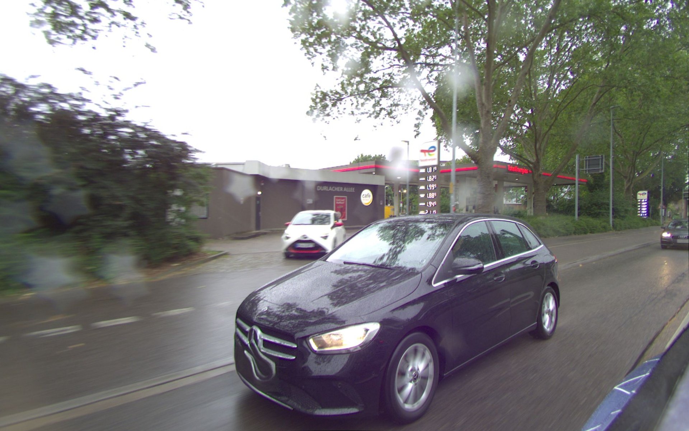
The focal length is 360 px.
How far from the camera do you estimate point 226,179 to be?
1745 cm

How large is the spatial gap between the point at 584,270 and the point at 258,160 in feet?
54.3

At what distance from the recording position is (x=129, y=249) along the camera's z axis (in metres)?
7.64

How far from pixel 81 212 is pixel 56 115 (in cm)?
204

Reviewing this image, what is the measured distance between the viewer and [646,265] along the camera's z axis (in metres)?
10.7

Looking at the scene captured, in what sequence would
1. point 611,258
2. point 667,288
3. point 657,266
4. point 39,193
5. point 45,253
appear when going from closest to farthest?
point 45,253
point 39,193
point 667,288
point 657,266
point 611,258

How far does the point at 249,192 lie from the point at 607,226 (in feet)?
89.5

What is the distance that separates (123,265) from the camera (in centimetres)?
825

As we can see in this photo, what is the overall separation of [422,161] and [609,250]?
792 cm

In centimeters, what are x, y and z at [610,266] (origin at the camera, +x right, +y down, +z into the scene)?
(797, 156, 1048)

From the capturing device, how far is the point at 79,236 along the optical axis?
7425 millimetres

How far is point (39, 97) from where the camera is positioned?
6.53 metres

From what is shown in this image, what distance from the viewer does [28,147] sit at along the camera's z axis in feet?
24.4

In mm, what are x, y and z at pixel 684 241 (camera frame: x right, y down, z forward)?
(15738, 1325, 16270)

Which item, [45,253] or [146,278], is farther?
[146,278]

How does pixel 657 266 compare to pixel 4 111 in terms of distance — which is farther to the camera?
pixel 657 266

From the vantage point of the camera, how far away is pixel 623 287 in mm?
7470

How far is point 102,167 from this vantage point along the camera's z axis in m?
7.80

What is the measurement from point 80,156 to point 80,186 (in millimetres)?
799

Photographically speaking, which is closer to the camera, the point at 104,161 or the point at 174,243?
the point at 104,161

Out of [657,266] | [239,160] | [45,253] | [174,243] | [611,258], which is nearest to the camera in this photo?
[45,253]

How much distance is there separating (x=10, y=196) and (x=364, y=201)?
2430cm

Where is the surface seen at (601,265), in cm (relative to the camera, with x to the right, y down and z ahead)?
(785, 158, 1071)
